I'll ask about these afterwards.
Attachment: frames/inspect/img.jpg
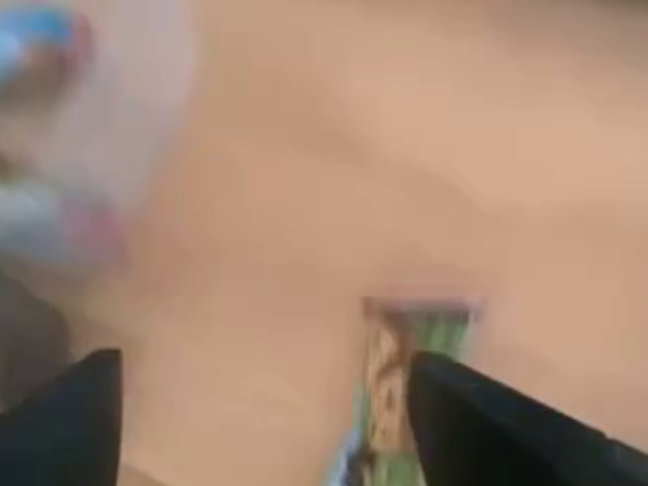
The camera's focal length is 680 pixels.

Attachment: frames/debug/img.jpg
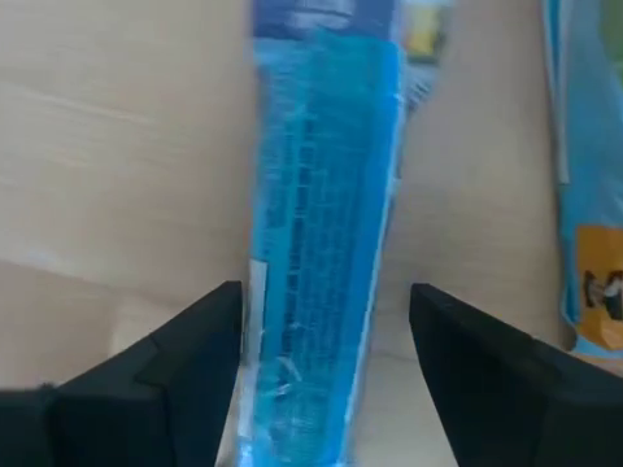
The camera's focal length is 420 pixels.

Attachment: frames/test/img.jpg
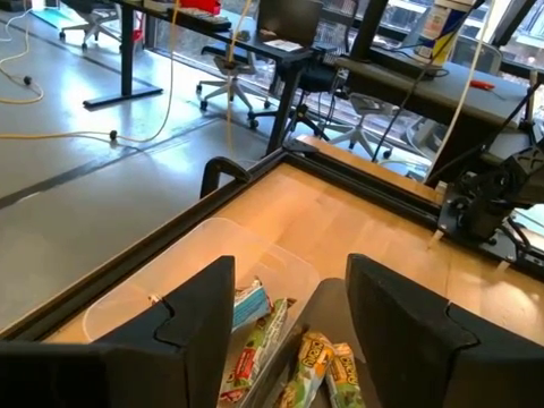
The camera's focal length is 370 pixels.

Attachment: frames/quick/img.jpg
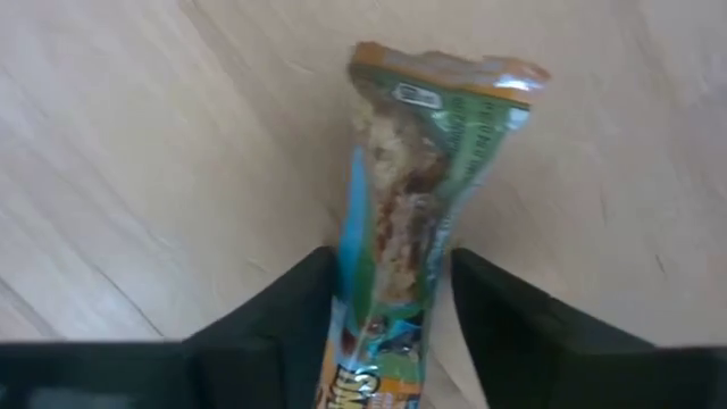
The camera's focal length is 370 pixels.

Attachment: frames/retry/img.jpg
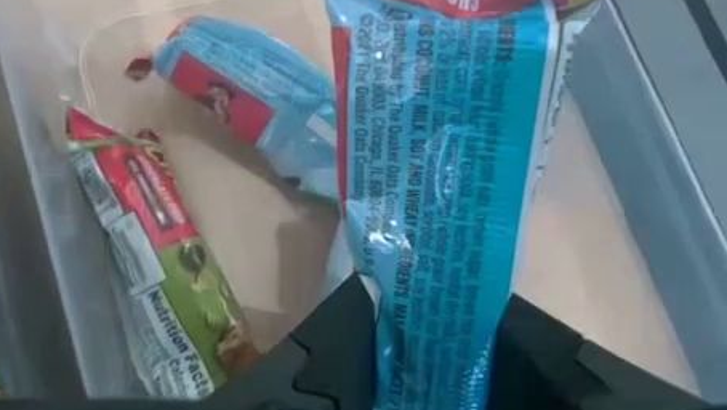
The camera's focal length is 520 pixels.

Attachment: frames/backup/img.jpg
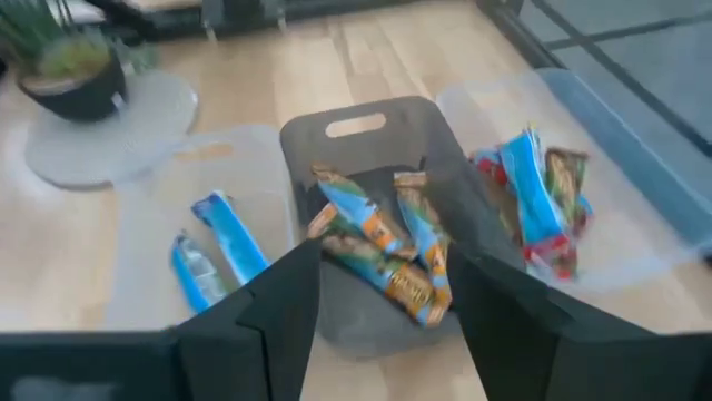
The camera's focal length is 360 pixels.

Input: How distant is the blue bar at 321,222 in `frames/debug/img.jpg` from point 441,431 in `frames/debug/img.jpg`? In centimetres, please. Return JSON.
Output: {"answer_cm": 8.0}
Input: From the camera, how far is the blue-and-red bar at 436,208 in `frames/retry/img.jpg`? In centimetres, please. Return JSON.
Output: {"answer_cm": 8.1}
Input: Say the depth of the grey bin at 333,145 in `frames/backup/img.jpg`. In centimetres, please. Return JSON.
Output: {"answer_cm": 34.1}
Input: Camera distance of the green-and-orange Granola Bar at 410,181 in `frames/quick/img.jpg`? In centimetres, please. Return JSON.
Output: {"answer_cm": 8.2}
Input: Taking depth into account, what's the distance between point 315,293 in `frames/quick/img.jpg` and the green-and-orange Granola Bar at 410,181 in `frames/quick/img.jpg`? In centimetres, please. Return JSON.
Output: {"answer_cm": 3.2}
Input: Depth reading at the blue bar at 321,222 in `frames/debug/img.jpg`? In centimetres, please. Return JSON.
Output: {"answer_cm": 8.7}
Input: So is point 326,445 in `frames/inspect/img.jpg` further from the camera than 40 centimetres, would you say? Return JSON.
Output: {"answer": false}
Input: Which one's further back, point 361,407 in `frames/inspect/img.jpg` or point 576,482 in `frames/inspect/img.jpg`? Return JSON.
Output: {"answer": "point 361,407 in `frames/inspect/img.jpg`"}
